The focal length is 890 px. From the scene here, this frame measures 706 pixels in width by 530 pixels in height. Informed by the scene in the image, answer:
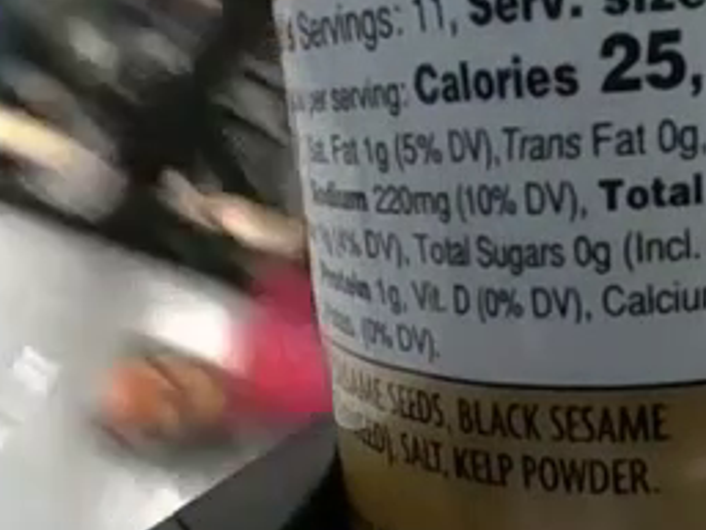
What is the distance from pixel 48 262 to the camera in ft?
2.64

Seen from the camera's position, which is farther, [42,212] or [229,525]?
[42,212]

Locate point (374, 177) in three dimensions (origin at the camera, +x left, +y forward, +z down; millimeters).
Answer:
(-2, 69, -7)

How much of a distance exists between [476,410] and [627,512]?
14 millimetres

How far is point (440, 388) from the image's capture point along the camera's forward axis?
6.9cm

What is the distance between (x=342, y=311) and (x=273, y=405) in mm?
624

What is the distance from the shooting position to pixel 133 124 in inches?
31.61

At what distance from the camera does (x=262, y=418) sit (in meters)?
0.69

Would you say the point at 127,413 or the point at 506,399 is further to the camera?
the point at 127,413

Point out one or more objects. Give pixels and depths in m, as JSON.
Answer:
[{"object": "sesame seasoning jar", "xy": [600, 319], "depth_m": 0.061}]

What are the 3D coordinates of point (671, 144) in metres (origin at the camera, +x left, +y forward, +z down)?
(-0.021, 0.058, -0.008)

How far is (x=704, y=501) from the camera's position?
0.06 meters

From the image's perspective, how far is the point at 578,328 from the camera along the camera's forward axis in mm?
62

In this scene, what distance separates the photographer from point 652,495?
63mm

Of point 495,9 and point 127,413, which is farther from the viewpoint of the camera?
point 127,413

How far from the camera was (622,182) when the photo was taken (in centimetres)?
5.9

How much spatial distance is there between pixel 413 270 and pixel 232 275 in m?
0.82

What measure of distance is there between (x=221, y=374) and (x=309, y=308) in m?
0.11
